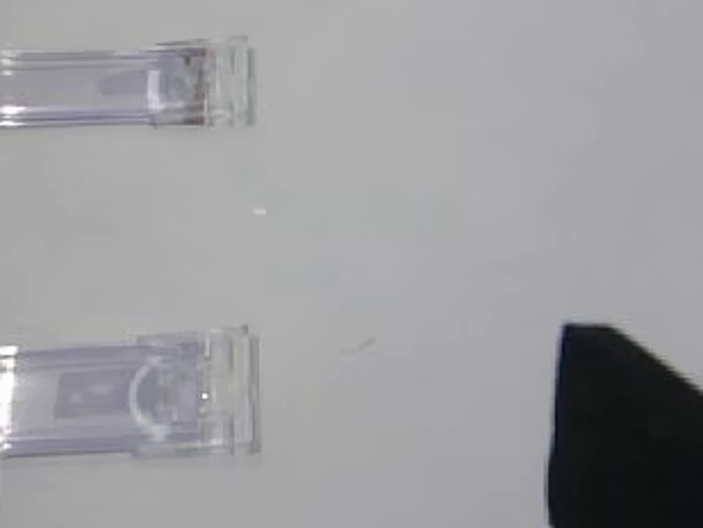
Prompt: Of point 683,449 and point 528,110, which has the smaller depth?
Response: point 683,449

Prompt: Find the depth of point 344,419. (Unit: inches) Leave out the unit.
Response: 12.7

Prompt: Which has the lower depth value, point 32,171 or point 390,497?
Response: point 390,497

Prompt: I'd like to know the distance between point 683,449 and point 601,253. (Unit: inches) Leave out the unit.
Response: 10.7

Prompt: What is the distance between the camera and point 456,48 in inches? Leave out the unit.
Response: 16.0

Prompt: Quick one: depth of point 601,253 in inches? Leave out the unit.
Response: 14.3

